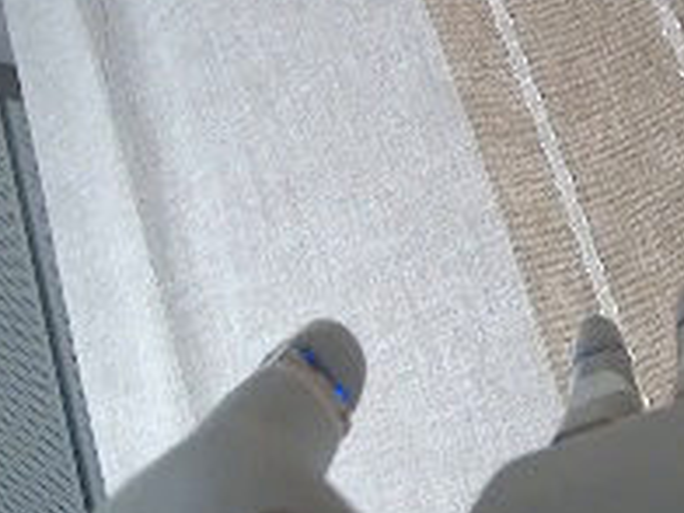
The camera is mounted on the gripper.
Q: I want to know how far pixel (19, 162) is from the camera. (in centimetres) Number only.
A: 160.0
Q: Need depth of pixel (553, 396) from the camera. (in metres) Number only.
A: 0.496
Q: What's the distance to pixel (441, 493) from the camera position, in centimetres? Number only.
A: 54.4
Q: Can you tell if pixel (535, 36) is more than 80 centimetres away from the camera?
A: no
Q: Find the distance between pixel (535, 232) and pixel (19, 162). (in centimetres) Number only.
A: 129.9
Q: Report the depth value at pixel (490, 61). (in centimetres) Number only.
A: 53.3
